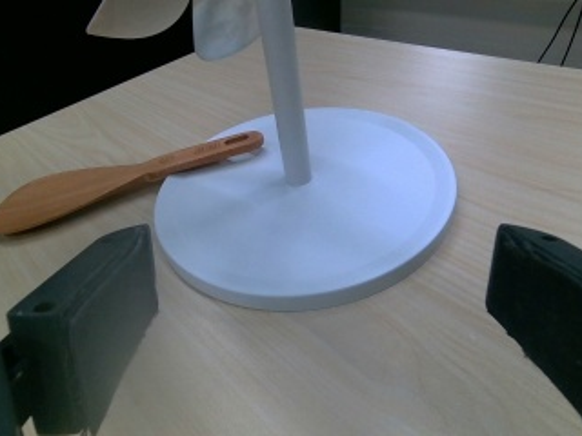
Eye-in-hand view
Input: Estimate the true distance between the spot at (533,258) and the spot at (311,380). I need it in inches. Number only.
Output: 5.0
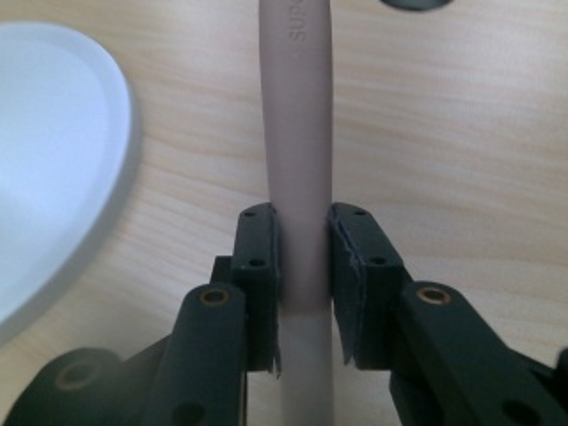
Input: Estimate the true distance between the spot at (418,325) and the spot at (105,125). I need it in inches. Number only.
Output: 6.8
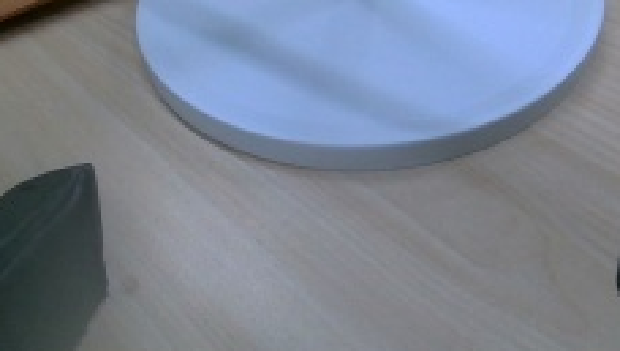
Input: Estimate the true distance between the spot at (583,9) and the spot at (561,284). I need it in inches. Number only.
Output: 4.9
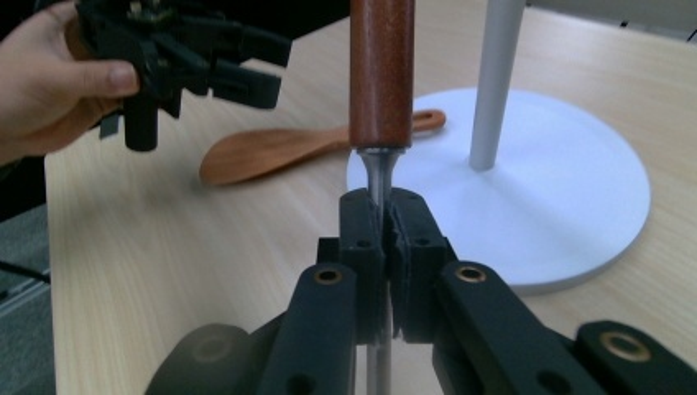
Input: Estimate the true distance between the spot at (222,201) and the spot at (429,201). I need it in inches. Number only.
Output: 6.8
